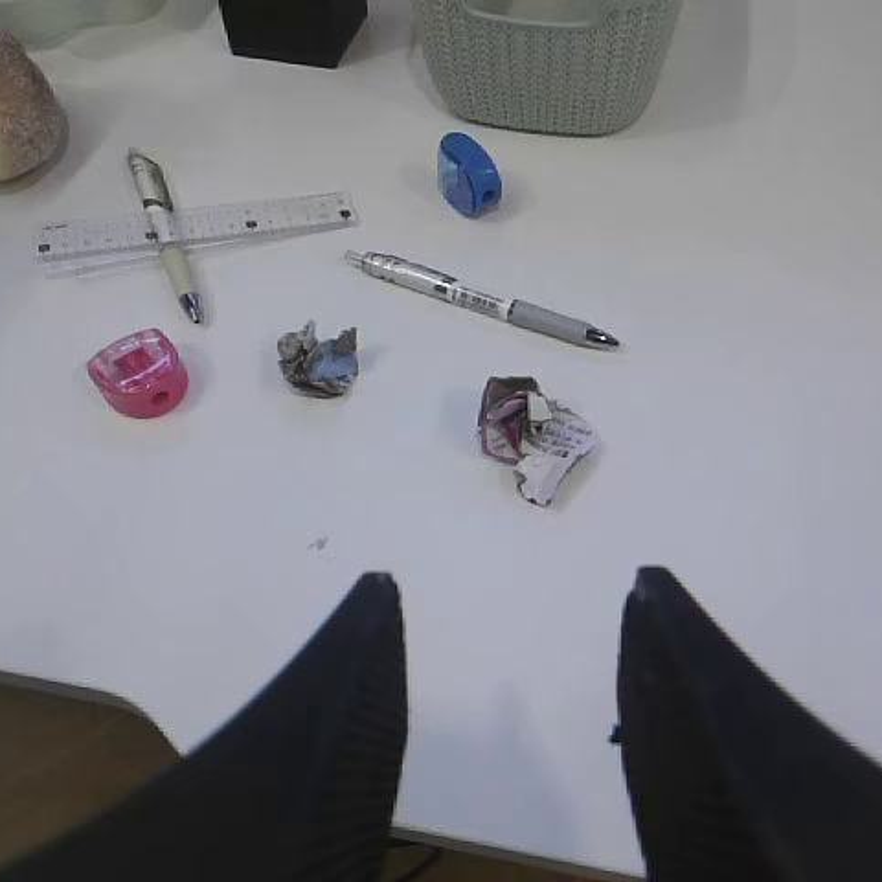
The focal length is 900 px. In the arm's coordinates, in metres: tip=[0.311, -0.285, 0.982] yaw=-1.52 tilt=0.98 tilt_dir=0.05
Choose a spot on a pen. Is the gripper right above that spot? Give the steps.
Pen: at (388, 267)
Going straight down, the gripper lands at: (498, 820)
Offset right in the picture ≈ -0.054 m
Offset up in the picture ≈ 0.261 m
Picture right, in the arm's axes = (cos(yaw), sin(yaw)) = (cos(-1.52), sin(-1.52)) = (0.051, -0.999)
Picture up, in the arm's axes = (-sin(yaw), cos(yaw)) = (0.999, 0.051)
Move = offset right × picture right + offset up × picture up = -0.054 × (0.051, -0.999) + 0.261 × (0.999, 0.051) = (0.258, 0.067) m
Goal = tip + move = (0.311, -0.285) + (0.258, 0.067) = (0.569, -0.218) m
Length of the move = √(0.258² + 0.067²) = 0.267 m
Lined up (within 0.02 m)? 0.267 ≥ 0.02, so no
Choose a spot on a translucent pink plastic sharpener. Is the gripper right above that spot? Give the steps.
Translucent pink plastic sharpener: at (138, 372)
Going straight down, the gripper lands at: (498, 820)
Offset right in the picture ≈ -0.162 m
Offset up in the picture ≈ 0.188 m
Picture right, in the arm's axes = (cos(yaw), sin(yaw)) = (cos(-1.52), sin(-1.52)) = (0.051, -0.999)
Picture up, in the arm's axes = (-sin(yaw), cos(yaw)) = (0.999, 0.051)
Move = offset right × picture right + offset up × picture up = -0.162 × (0.051, -0.999) + 0.188 × (0.999, 0.051) = (0.180, 0.171) m
Goal = tip + move = (0.311, -0.285) + (0.180, 0.171) = (0.491, -0.114) m
Length of the move = √(0.180² + 0.171²) = 0.248 m
Lined up (within 0.02 m)? 0.248 ≥ 0.02, so no
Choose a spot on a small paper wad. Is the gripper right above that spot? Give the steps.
Small paper wad: at (531, 432)
Going straight down, the gripper lands at: (498, 820)
Offset right in the picture ≈ 0.016 m
Offset up in the picture ≈ 0.151 m
Picture right, in the arm's axes = (cos(yaw), sin(yaw)) = (cos(-1.52), sin(-1.52)) = (0.051, -0.999)
Picture up, in the arm's axes = (-sin(yaw), cos(yaw)) = (0.999, 0.051)
Move = offset right × picture right + offset up × picture up = 0.016 × (0.051, -0.999) + 0.151 × (0.999, 0.051) = (0.152, -0.008) m
Goal = tip + move = (0.311, -0.285) + (0.152, -0.008) = (0.463, -0.293) m
Length of the move = √(0.152² + (-0.008)²) = 0.152 m
Lined up (within 0.02 m)? 0.152 ≥ 0.02, so no
